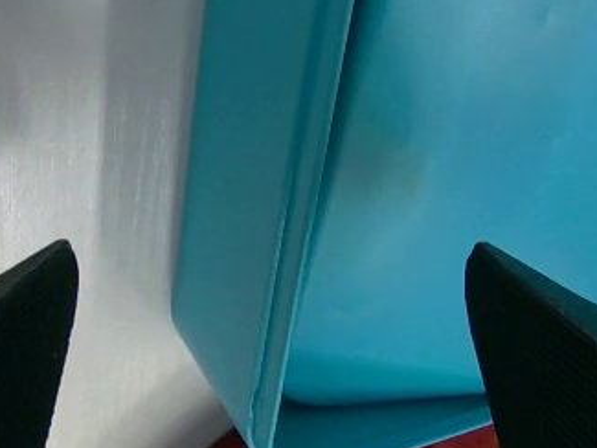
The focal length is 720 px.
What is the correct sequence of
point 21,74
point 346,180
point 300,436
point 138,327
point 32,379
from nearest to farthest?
1. point 32,379
2. point 346,180
3. point 21,74
4. point 300,436
5. point 138,327

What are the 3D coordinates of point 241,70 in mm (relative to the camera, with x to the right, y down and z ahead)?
(-13, -34, 159)

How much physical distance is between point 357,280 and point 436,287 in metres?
0.024

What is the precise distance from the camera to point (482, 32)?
13.5cm

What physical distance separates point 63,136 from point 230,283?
0.056 meters

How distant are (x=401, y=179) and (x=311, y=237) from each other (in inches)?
0.88

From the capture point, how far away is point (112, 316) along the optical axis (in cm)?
21.2

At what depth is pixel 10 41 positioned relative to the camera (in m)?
0.161

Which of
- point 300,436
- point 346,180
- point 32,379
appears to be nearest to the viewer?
point 32,379

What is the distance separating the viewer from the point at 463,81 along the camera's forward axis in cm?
14.0

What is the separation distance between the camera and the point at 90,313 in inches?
8.16

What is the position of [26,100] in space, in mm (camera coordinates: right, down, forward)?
(-65, -30, 169)

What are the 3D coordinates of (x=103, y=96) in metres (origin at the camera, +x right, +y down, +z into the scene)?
(-0.049, -0.032, 0.178)

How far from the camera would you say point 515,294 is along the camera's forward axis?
0.124m

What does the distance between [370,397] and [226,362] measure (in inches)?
1.64

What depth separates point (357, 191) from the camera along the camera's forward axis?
0.148 metres

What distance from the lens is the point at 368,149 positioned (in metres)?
0.140

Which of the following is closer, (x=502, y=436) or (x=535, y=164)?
(x=502, y=436)

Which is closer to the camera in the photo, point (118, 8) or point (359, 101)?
point (359, 101)

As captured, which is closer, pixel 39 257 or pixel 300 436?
pixel 39 257

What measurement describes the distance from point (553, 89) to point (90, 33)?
10.6 cm

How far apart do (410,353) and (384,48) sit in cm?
9.3

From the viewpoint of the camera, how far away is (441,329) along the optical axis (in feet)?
0.630
